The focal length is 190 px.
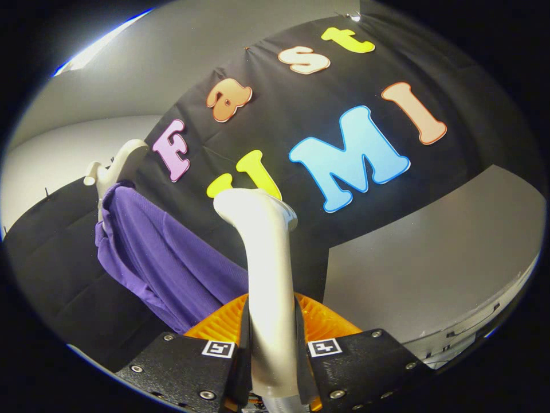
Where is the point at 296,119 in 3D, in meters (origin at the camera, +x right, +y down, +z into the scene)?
(0.079, -0.365, 0.614)

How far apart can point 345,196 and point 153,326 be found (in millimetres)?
1183

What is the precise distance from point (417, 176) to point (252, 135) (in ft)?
2.110

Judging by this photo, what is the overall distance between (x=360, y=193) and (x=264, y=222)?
0.552 meters

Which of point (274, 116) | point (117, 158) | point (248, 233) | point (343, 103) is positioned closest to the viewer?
point (248, 233)

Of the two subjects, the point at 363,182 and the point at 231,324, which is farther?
the point at 363,182

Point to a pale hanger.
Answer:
(118, 163)

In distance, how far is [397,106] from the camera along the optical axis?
17.74 inches

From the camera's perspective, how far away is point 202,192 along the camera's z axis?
2.803ft

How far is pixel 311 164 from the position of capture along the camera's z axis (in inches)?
25.35

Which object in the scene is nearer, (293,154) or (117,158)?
(117,158)

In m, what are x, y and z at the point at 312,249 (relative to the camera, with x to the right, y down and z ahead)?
(0.151, 0.195, 0.724)

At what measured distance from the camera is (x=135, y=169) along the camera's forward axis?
11.21 inches

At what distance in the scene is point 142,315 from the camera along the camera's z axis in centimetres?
63.0

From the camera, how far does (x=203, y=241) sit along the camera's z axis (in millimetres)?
288

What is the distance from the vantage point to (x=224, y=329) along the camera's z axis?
3.20 inches

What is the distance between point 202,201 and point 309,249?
0.555 m

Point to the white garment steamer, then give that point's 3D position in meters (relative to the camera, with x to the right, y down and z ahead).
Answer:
(267, 269), at (-0.005, 0.049, 0.121)

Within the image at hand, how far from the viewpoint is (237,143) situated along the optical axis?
2.421 ft
